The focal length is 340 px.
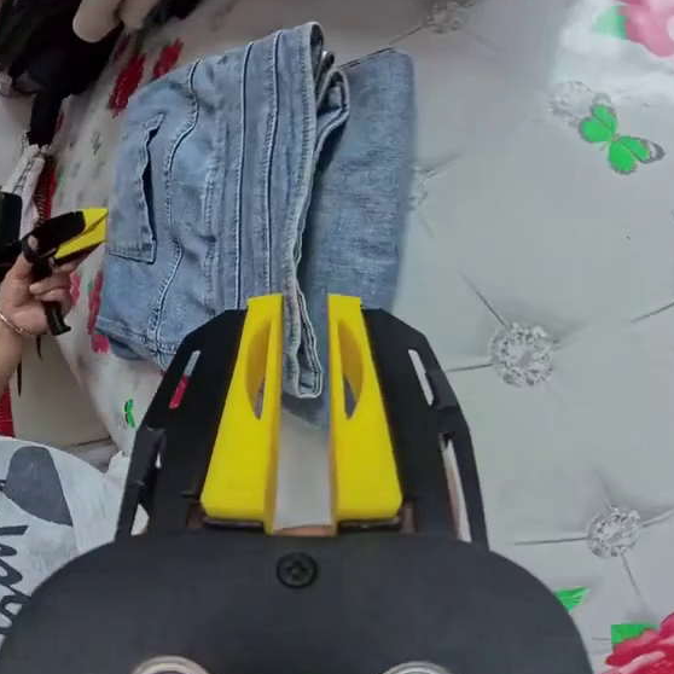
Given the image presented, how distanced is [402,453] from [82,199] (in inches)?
26.32

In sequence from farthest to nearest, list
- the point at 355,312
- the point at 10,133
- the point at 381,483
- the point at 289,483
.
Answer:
the point at 10,133, the point at 289,483, the point at 355,312, the point at 381,483

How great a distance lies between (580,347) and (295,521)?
207 mm

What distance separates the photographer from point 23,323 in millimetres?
291

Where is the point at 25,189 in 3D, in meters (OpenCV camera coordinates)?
(-0.740, -0.348, 0.540)

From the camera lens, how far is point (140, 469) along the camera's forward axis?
64 mm

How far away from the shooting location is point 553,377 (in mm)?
149

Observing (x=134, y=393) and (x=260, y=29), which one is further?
(x=134, y=393)

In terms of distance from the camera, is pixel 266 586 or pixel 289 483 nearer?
pixel 266 586

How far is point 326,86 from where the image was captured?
171mm

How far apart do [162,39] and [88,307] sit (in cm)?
42.9

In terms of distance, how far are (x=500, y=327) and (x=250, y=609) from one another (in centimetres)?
15.8

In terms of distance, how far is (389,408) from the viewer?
81 mm

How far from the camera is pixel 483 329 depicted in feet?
0.542

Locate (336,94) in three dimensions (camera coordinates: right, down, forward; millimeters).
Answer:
(4, -147, 176)

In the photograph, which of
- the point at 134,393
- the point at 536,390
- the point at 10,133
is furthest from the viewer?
the point at 10,133

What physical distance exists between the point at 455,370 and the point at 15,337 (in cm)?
47.3

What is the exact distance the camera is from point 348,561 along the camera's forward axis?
0.161ft

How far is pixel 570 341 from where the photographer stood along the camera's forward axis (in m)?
0.144

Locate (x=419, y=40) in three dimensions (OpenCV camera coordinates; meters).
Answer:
(0.061, -0.186, 0.165)

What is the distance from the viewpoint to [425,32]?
16.2cm

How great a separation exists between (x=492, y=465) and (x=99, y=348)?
1.588 ft

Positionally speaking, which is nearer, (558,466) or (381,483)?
(381,483)
